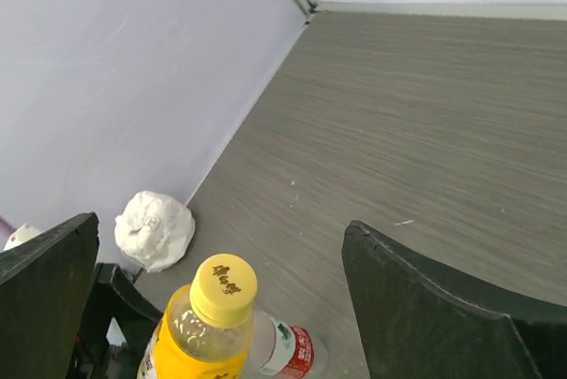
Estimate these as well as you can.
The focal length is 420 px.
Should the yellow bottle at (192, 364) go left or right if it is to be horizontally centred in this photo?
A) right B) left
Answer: A)
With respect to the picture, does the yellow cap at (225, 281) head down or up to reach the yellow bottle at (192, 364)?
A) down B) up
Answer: A)
